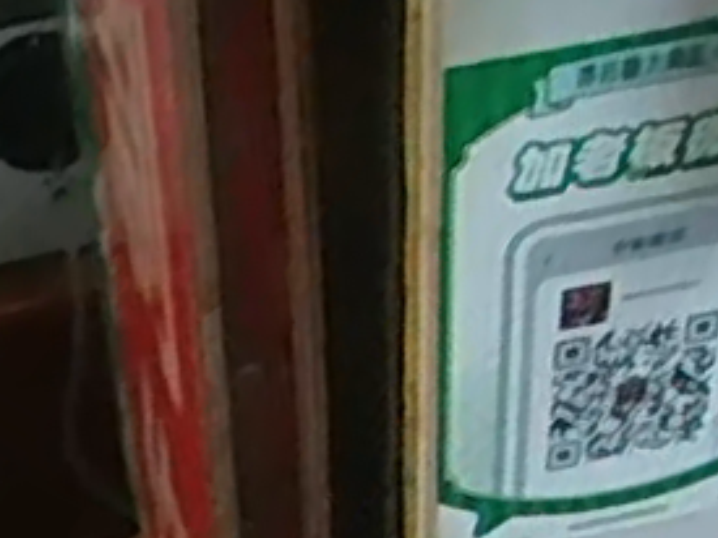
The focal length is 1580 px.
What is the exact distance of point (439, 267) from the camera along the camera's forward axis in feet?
1.947

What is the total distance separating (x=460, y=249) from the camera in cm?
58.8

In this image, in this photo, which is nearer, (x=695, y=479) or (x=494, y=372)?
(x=494, y=372)

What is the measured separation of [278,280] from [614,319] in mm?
132

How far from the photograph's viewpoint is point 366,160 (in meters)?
0.571

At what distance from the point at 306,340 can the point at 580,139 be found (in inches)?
5.57

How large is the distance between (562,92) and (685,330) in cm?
13.5

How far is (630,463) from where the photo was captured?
67.7 cm

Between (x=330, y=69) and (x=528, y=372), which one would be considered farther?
(x=528, y=372)

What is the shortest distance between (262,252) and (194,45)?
89 mm

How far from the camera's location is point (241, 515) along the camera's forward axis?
0.717 metres

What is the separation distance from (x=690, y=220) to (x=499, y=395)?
9.9cm

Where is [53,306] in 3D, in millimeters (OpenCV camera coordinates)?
(-307, 38, 1576)

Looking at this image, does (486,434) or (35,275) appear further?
(35,275)

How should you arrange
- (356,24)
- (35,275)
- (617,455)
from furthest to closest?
(35,275), (617,455), (356,24)

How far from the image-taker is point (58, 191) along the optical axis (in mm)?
1552

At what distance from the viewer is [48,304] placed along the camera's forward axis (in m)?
1.579

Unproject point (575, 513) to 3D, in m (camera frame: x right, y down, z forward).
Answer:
(0.091, 0.103, 0.684)

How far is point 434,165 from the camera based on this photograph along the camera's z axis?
56.1 cm

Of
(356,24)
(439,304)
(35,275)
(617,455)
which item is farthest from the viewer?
(35,275)

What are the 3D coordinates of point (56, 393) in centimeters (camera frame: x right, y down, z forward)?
(-31.4, 12.9, 162.6)

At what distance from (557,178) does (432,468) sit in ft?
0.459

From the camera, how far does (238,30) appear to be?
0.574m
